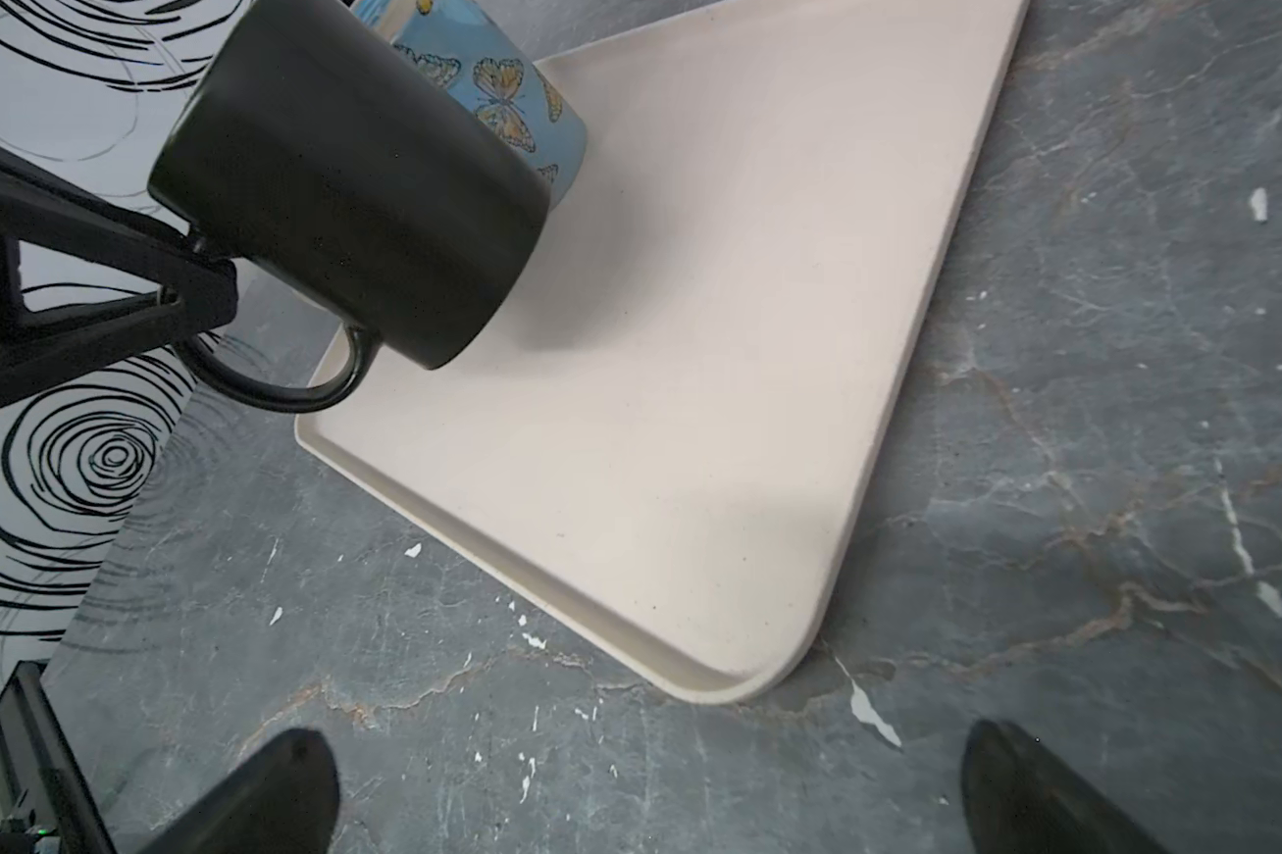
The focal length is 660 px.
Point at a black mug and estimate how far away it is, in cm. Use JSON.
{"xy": [346, 173], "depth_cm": 19.7}
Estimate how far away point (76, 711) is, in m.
0.480
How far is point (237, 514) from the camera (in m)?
0.453
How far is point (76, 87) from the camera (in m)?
0.636
